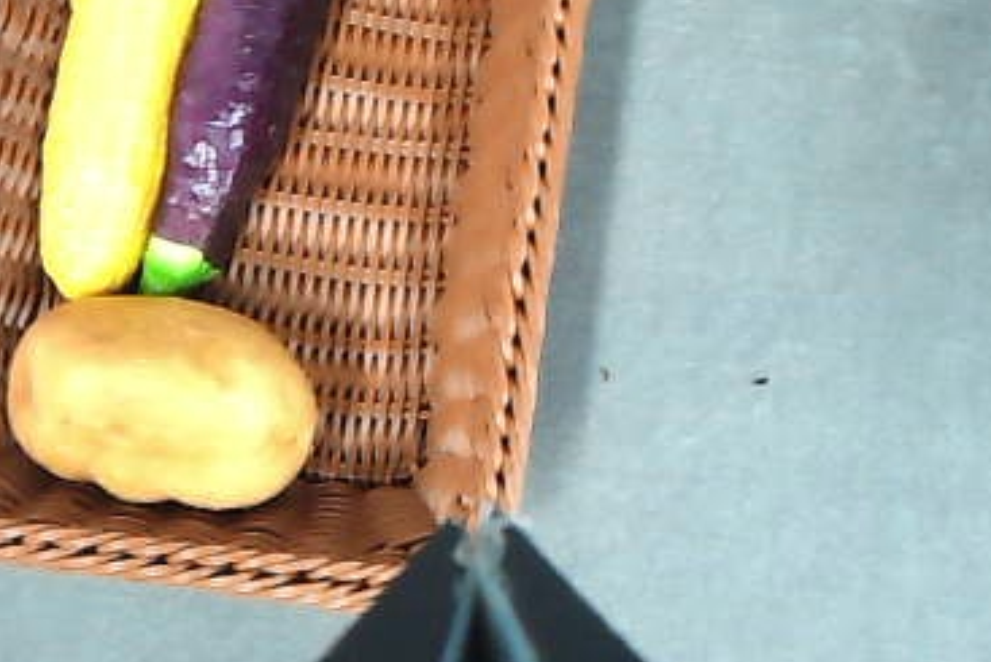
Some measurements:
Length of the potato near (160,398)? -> around 9.0 cm
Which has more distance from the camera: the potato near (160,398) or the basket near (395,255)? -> the basket
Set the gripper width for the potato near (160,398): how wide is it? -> around 6.0 cm
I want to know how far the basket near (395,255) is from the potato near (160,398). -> around 10.1 cm
